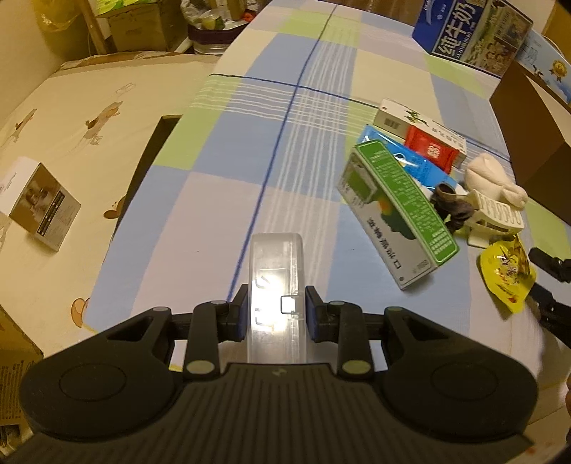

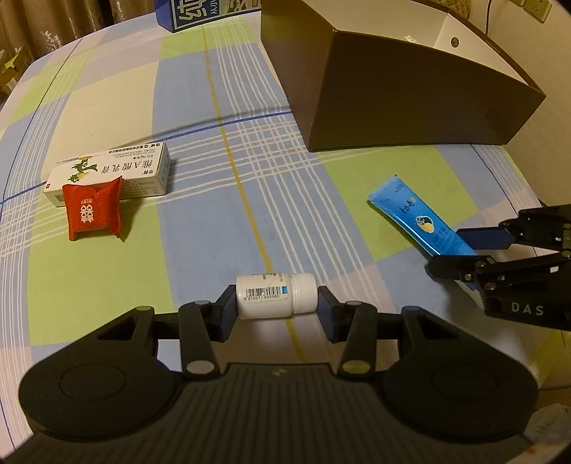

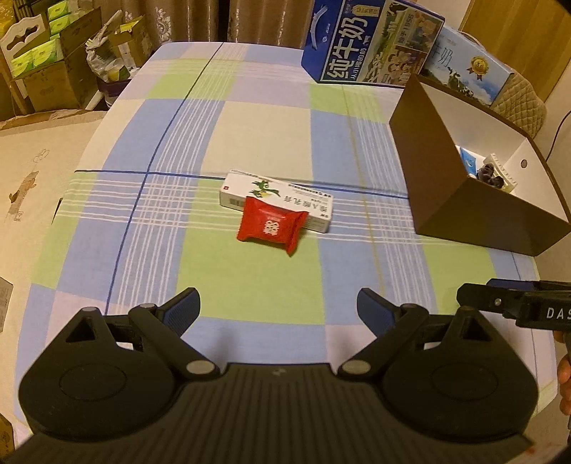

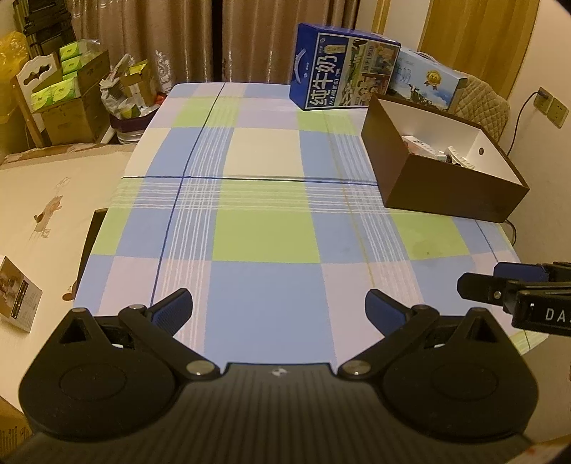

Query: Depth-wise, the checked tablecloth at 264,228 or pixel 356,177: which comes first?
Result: The checked tablecloth at 264,228.
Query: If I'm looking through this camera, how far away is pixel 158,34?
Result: Approx. 121.3 cm.
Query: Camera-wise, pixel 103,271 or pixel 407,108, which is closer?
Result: Pixel 103,271.
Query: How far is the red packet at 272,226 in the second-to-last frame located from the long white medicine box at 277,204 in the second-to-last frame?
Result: Approx. 2.7 cm.
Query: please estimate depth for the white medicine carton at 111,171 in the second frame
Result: Approx. 18.3 cm.
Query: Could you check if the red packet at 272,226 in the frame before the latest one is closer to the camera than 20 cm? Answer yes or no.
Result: No.
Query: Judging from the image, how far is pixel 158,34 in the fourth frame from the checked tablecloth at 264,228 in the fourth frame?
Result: Approx. 162.6 cm.
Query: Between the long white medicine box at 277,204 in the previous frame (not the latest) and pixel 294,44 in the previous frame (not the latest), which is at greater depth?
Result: Pixel 294,44 in the previous frame (not the latest).
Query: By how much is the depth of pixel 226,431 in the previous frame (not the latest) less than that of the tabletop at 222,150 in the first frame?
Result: 22.3 cm.
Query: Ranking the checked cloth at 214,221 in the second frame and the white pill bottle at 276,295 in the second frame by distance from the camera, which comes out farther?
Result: The checked cloth.
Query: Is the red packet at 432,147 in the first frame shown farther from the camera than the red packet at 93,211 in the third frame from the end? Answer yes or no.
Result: Yes.
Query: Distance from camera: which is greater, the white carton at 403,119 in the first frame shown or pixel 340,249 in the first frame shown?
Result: The white carton at 403,119 in the first frame shown.
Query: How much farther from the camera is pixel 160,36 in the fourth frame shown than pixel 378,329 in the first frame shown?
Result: 113.0 cm.
